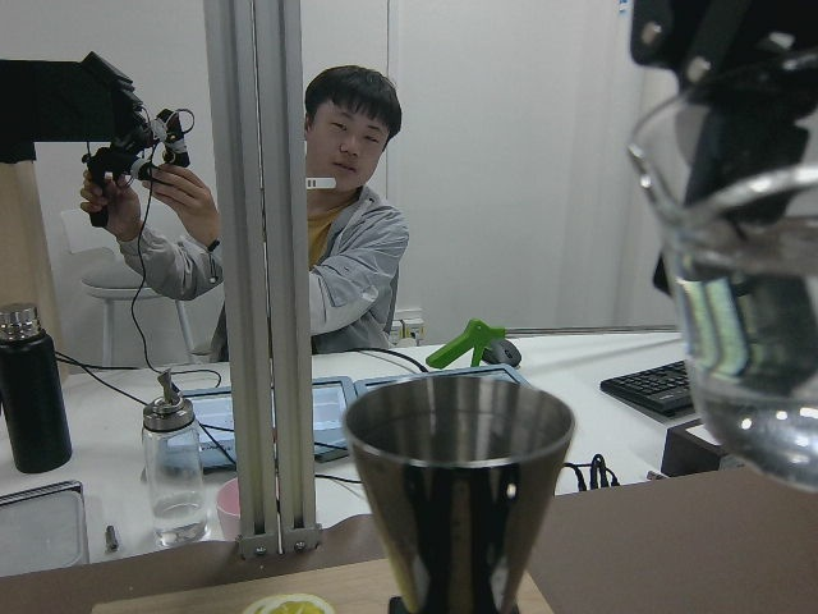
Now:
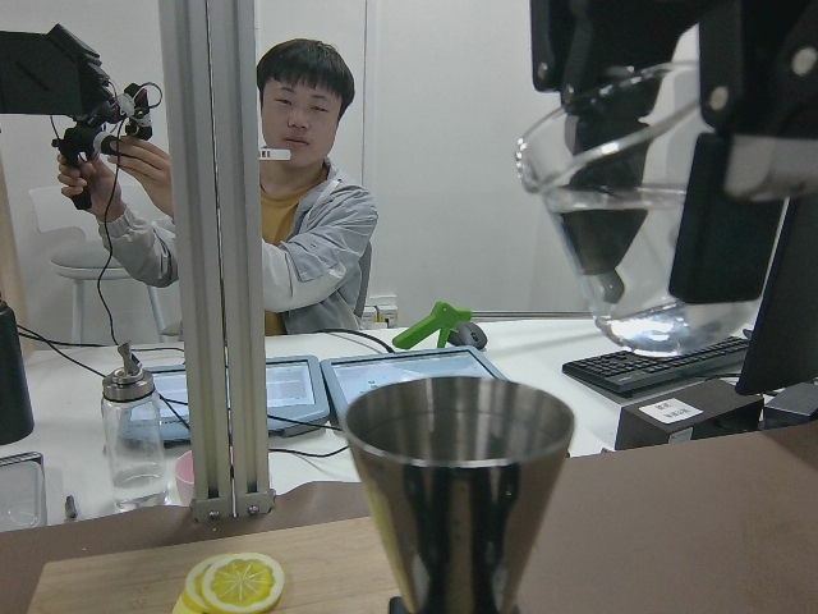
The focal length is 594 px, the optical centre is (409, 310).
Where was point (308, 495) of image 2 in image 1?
[354, 529]
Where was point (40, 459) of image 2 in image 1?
[80, 488]
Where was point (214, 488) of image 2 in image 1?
[260, 523]
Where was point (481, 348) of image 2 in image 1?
[515, 365]
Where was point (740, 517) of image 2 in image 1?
[809, 549]
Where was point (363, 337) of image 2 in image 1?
[395, 355]
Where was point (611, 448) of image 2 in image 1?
[658, 471]
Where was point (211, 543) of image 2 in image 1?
[260, 581]
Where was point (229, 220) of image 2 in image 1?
[276, 250]
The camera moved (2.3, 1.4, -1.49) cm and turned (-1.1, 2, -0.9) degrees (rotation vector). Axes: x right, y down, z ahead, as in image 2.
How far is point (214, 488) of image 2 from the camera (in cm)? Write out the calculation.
In image 1: (260, 523)
Lens distortion: small
With the camera's turn undone = (260, 523) rotated by (1.1, -2, 0.9) degrees = (236, 510)
Shift in x = 236 − 214 = 22 px
Pixels from centre = 236 − 409 = -173 px
Depth = (focal length × move right − pixels from centre × move ahead) / shift = (594 × 2.3 − (-173) × (-1.49)) / 22 = (1366.2 − 257.77) / 22 = 1108.43 / 22 = 50.4 cm
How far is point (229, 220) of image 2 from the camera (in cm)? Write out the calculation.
In image 1: (276, 250)
Lens distortion: small
With the camera's turn undone = (276, 250) rotated by (1.1, -2, 0.9) degrees = (255, 236)
Shift in x = 255 − 229 = 26 px
Pixels from centre = 255 − 409 = -154 px
Depth = (focal length × move right − pixels from centre × move ahead) / shift = (594 × 2.3 − (-154) × (-1.49)) / 26 = (1366.2 − 229.46) / 26 = 1136.74 / 26 = 43.7 cm
